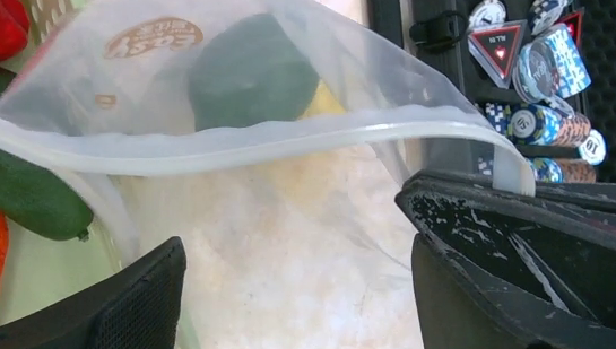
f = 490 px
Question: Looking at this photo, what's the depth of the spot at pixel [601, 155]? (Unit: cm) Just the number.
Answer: 53.2

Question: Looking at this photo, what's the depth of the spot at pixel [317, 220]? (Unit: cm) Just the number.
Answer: 38.2

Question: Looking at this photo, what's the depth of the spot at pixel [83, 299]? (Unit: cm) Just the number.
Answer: 9.5

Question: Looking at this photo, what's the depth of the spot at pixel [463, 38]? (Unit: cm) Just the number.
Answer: 43.7

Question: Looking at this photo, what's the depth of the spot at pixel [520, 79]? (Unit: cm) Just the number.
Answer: 47.1

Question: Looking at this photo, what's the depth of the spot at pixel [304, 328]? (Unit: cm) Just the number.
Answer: 36.7

